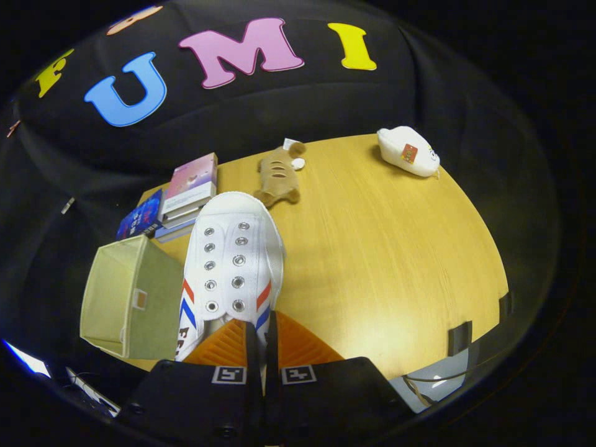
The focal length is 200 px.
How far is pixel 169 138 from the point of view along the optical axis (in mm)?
598

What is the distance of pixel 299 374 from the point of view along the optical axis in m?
0.060

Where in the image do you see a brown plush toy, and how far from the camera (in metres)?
(279, 177), 0.506 metres

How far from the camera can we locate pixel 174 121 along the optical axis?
1.803 feet

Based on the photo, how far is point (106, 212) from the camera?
72.5 cm

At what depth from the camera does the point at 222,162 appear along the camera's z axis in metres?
0.759

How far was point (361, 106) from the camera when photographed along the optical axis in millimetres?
648

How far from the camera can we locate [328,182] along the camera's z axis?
1.806 feet

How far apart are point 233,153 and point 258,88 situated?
31.8 centimetres

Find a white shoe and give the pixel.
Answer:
(233, 261)

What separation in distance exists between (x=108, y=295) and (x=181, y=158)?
0.643 m

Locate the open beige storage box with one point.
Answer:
[125, 298]

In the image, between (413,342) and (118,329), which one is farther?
(118,329)

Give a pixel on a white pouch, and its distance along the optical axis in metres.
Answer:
[408, 151], 0.428 metres

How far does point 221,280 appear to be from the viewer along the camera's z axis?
133mm

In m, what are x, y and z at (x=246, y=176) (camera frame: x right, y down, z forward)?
(-0.169, -0.185, 0.653)

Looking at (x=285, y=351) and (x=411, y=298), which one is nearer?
(x=285, y=351)

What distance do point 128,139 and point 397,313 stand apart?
1.036 m

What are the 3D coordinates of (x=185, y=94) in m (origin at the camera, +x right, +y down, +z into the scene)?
(-0.348, -0.514, 0.472)

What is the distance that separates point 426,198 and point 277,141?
0.571 meters

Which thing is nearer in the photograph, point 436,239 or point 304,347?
point 304,347
